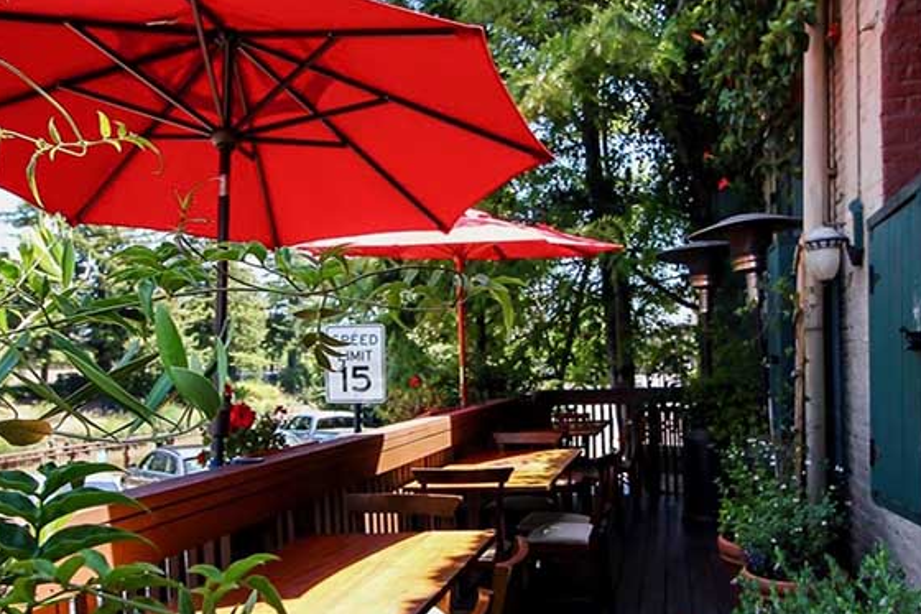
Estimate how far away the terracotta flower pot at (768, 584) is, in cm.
357.4
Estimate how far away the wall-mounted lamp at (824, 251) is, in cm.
401.2
